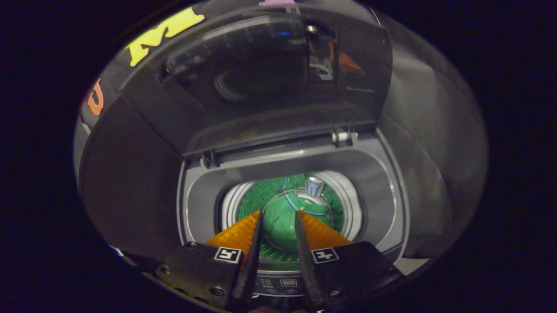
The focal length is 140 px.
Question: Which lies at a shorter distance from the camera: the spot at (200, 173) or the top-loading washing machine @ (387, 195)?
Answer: The top-loading washing machine @ (387, 195)

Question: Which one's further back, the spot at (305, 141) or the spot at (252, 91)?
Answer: The spot at (305, 141)

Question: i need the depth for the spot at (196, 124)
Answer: 0.174 meters

